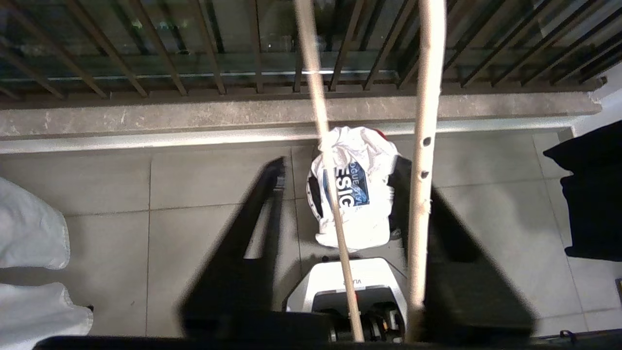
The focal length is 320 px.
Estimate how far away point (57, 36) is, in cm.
77.6
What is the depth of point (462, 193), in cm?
142.3
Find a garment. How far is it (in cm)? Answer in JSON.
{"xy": [588, 154], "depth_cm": 81.4}
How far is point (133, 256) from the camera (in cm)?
124.8
